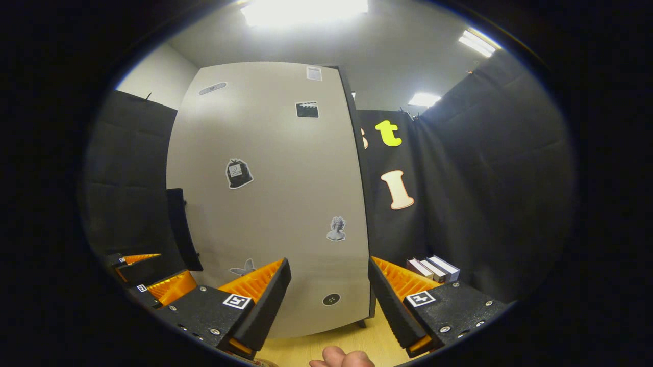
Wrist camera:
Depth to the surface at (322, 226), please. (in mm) Maybe 248 millimeters.
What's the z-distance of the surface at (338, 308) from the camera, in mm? 244 millimeters.
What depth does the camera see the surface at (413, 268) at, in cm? Roughly 43 centimeters.
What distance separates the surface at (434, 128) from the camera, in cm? 90 centimeters or so.
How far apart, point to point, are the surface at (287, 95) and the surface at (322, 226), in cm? It comes to 27 centimeters.
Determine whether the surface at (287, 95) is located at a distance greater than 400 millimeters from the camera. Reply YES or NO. NO
